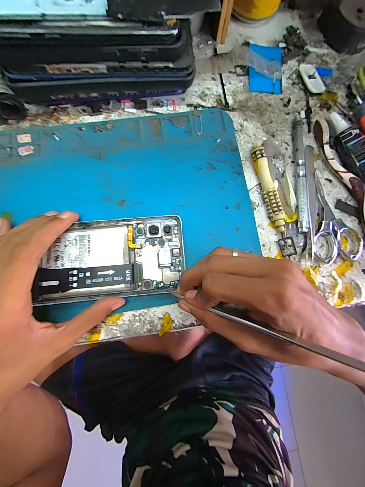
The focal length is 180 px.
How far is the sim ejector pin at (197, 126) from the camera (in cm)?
19.9
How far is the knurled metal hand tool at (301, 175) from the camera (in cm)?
19.1
